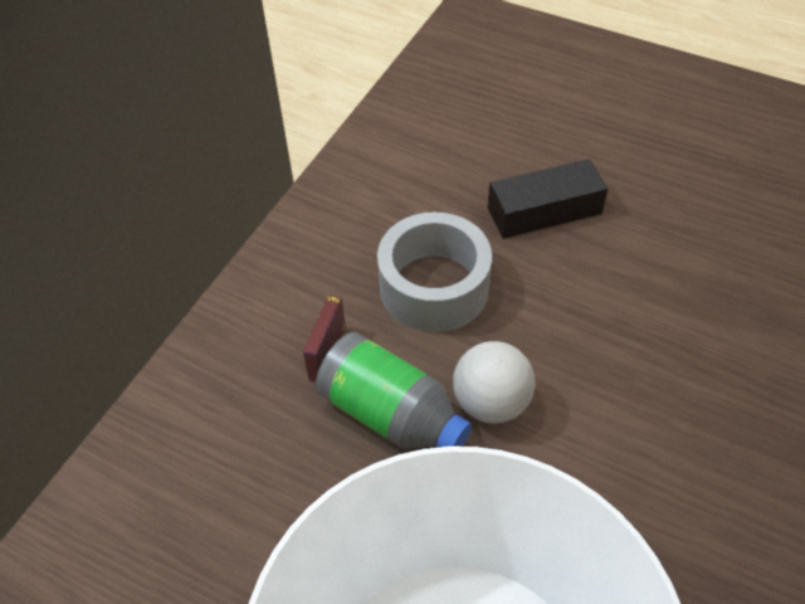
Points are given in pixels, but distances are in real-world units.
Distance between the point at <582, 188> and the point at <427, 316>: 20.6 centimetres
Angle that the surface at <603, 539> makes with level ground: 78 degrees
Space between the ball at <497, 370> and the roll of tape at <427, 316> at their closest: 4.9 centimetres
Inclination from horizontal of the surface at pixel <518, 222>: 90 degrees
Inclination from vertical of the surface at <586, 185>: 89 degrees
